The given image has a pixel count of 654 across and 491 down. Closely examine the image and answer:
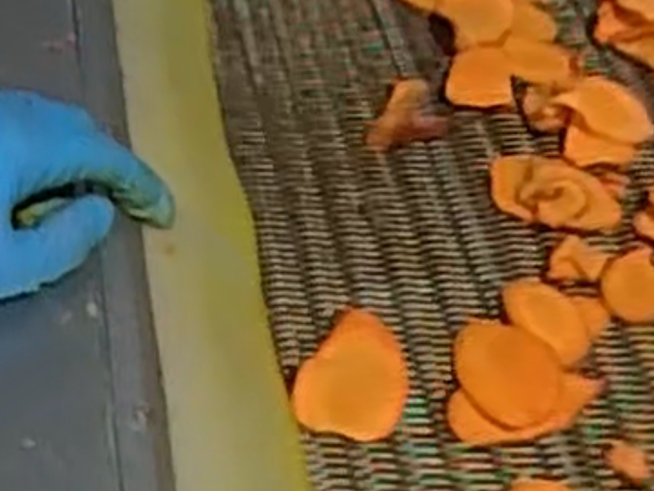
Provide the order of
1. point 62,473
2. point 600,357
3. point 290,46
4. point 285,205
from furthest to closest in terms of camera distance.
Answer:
point 290,46 → point 285,205 → point 600,357 → point 62,473

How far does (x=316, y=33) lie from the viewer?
738 mm

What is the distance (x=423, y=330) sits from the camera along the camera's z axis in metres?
0.58

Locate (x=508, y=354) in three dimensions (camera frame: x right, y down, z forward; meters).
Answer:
(0.077, 0.046, 0.558)

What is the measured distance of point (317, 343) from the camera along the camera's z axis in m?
0.57

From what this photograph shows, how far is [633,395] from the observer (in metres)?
0.55

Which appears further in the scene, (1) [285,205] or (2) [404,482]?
(1) [285,205]

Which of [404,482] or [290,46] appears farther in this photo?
[290,46]

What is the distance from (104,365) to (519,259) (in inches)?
8.66

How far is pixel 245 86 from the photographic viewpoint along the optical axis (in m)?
0.71

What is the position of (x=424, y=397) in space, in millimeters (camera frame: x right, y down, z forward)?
(41, 65, 552)

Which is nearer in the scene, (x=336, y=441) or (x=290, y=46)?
(x=336, y=441)

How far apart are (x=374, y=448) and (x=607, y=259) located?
0.16 m

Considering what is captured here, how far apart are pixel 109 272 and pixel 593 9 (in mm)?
358

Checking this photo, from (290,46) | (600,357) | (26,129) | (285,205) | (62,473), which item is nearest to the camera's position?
(62,473)

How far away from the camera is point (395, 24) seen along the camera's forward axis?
2.508ft

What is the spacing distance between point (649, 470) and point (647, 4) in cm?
31.5

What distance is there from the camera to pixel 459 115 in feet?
2.23

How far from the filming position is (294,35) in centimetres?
73.2

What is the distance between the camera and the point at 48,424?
459mm

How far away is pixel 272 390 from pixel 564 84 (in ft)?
0.84

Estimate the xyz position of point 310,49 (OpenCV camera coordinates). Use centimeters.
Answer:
(-1.0, -11.0, 73.2)

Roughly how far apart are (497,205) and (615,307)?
0.08m
